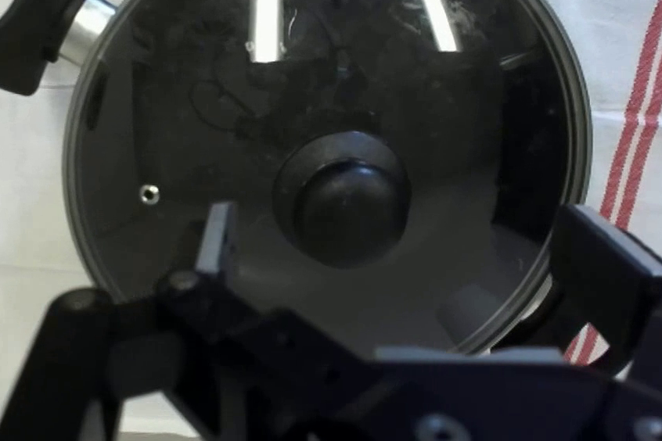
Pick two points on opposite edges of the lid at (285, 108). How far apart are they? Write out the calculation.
Actual size: about 24.1 cm
Opposite edges: (90, 62), (585, 181)
Size in the image = sqrt((585 - 90)^2 + (181 - 62)^2) = 509 px
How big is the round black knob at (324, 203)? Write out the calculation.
Actual size: about 5.1 cm
Opposite edges: (276, 215), (408, 185)
Size in the image = sqrt((408 - 276)^2 + (215 - 185)^2) = 135 px
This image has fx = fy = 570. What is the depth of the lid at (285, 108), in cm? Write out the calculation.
Distance from the camera = focal length * actual size / size in the image = 570 * 24.1 / 509 = 27.0 cm
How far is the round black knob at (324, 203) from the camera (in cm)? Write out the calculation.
Distance from the camera = focal length * actual size / size in the image = 570 * 5.1 / 135 = 21.5 cm
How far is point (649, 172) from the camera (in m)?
0.403
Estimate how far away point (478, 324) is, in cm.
28.9
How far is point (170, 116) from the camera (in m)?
0.270
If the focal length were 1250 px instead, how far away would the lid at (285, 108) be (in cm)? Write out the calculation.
Distance from the camera = focal length * actual size / size in the image = 1250 * 24.1 / 509 = 59.2 cm
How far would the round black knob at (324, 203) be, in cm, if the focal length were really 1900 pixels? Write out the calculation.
Distance from the camera = focal length * actual size / size in the image = 1900 * 5.1 / 135 = 71.8 cm
